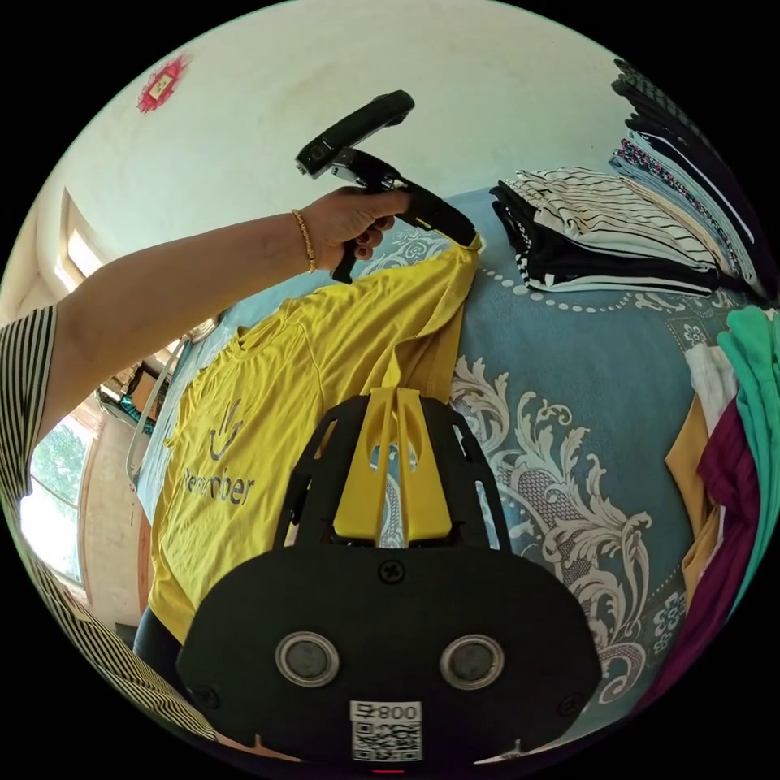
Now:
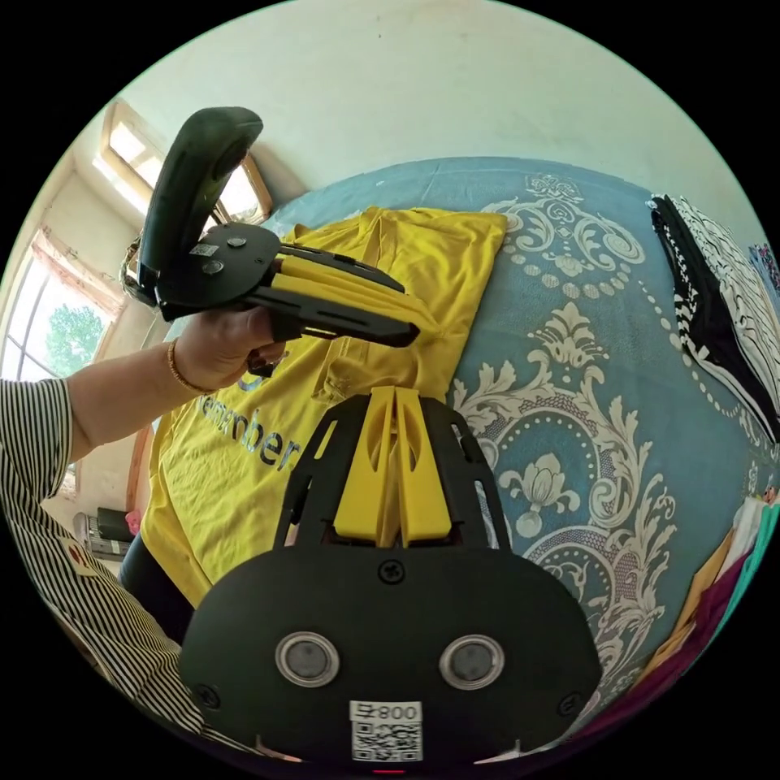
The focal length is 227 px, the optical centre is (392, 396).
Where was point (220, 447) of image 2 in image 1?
[204, 509]
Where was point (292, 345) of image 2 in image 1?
[245, 415]
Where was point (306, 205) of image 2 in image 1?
[247, 307]
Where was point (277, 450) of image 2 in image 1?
[241, 491]
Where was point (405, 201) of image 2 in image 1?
[308, 288]
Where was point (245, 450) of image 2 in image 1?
[221, 502]
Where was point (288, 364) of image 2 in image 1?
[244, 427]
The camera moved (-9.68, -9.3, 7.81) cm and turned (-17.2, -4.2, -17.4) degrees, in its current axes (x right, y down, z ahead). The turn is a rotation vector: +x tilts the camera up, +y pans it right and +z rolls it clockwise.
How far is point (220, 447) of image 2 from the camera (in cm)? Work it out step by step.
In image 1: (204, 509)
Lens distortion: too large to triangulate
Estimated depth ≈ 33.1 cm
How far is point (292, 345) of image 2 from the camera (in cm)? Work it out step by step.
In image 1: (245, 415)
Lens distortion: too large to triangulate
Estimated depth ≈ 33.5 cm
